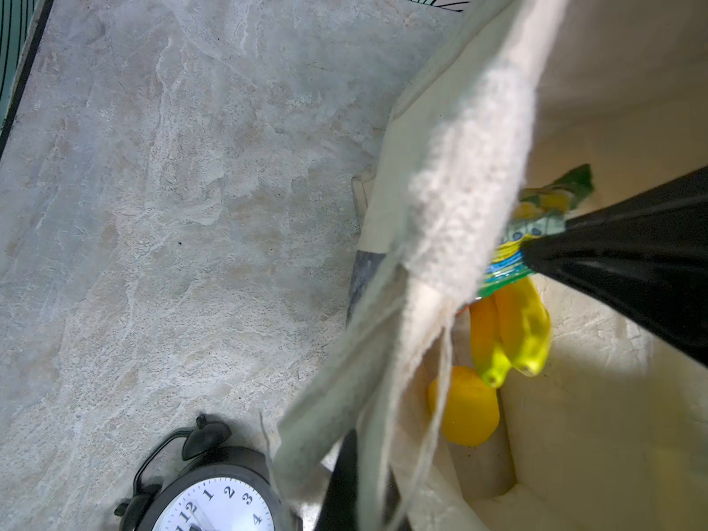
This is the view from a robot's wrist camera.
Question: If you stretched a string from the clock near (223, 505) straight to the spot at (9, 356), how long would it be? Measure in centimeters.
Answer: 21.2

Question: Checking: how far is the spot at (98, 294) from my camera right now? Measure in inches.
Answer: 10.6

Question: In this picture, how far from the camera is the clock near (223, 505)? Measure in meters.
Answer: 0.221

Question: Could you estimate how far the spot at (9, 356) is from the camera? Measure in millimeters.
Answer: 246

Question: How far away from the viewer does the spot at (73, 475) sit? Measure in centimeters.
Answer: 23.3

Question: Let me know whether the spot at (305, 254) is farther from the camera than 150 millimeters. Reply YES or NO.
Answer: YES

